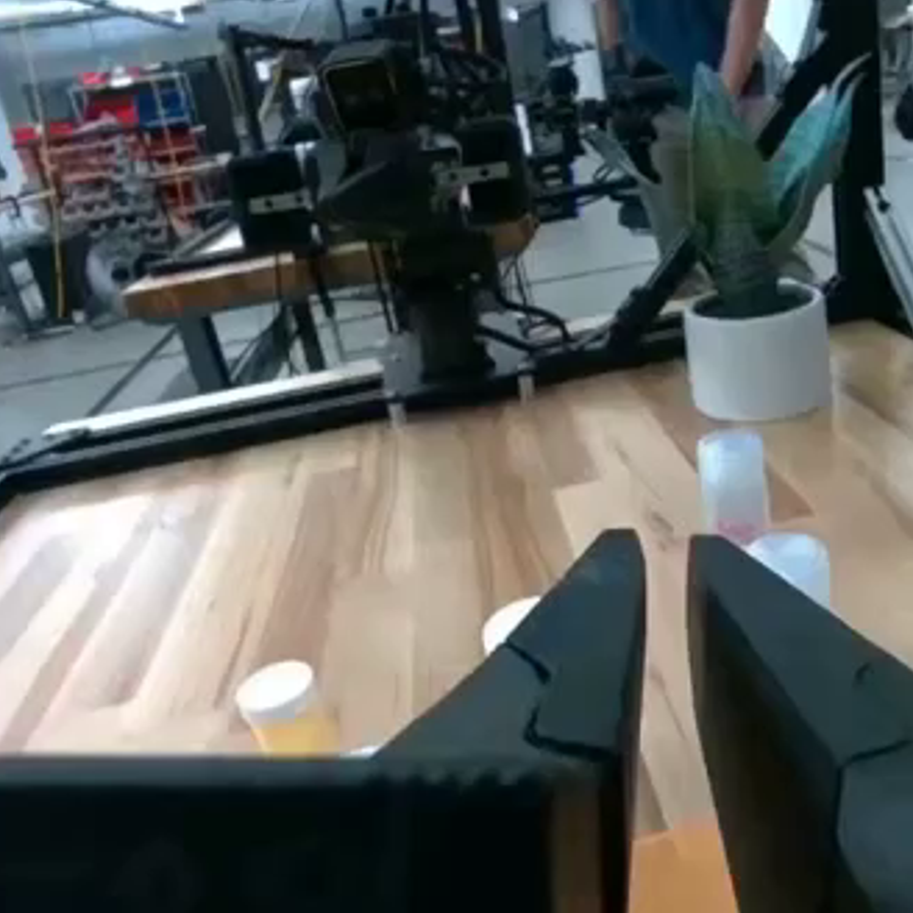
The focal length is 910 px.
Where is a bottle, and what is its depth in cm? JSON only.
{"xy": [285, 713], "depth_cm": 30.9}
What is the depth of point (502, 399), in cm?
76.5
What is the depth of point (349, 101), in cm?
55.4
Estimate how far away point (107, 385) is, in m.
3.839
